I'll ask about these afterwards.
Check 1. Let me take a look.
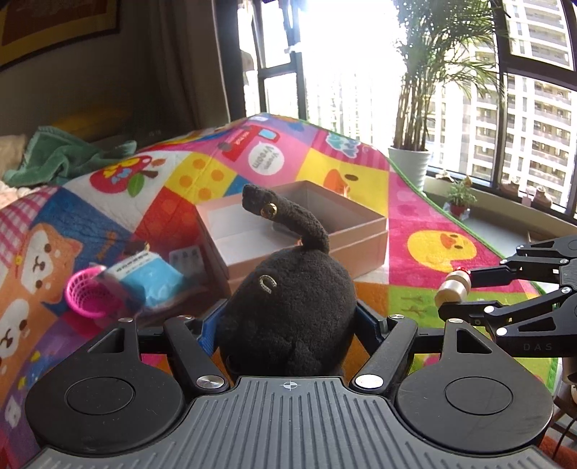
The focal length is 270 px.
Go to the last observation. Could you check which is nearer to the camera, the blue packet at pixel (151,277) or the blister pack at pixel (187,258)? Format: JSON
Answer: {"answer": "blue packet"}
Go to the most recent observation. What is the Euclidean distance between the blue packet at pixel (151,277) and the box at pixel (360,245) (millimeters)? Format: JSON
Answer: {"answer_mm": 235}
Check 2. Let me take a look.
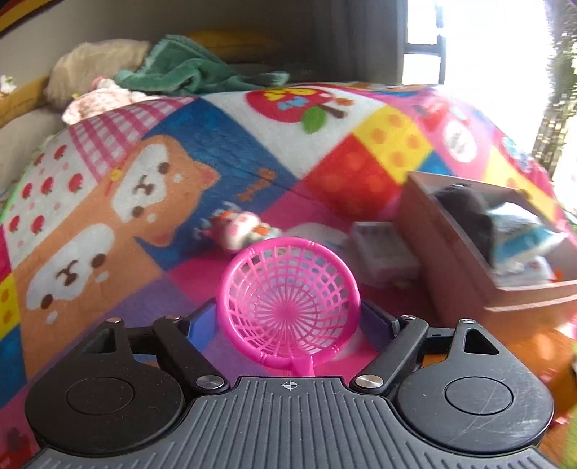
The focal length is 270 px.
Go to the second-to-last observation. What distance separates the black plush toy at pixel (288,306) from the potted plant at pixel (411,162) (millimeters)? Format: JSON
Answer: {"answer_mm": 1786}
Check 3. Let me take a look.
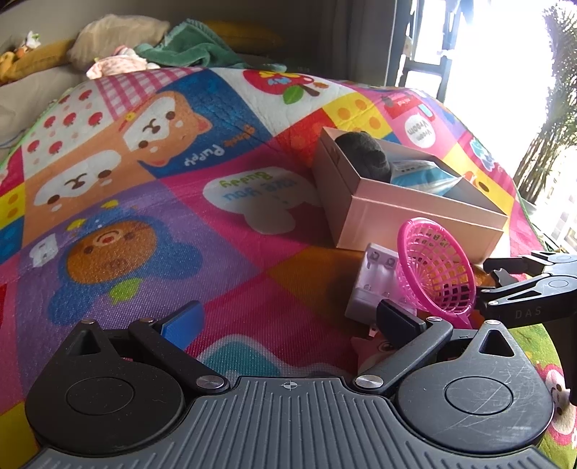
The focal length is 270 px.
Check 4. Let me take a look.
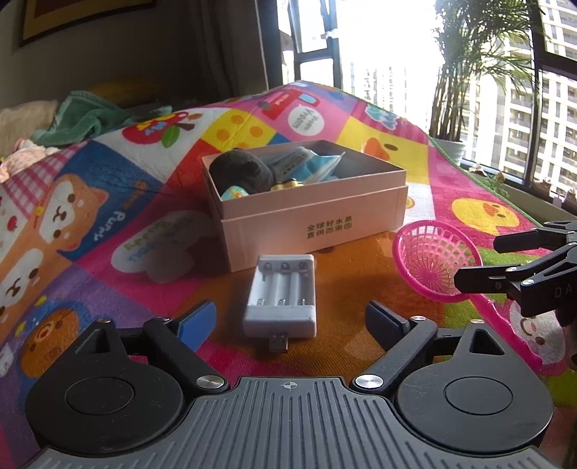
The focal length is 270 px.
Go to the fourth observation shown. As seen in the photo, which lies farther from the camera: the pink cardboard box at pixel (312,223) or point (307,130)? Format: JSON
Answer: {"answer": "point (307,130)"}
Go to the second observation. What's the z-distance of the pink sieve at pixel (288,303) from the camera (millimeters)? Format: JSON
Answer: {"answer_mm": 137}
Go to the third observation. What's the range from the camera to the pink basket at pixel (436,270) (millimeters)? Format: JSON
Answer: {"answer_mm": 198}
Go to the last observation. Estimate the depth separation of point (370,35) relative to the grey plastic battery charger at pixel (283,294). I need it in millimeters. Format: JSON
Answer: {"answer_mm": 1755}
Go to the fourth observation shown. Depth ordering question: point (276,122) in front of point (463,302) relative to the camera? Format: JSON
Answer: {"answer": false}
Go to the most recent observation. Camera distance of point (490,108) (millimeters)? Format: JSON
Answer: {"answer_mm": 1423}
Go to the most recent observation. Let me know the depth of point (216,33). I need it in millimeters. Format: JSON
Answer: {"answer_mm": 702}
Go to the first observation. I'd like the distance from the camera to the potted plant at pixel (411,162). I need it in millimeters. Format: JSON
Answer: {"answer_mm": 1616}
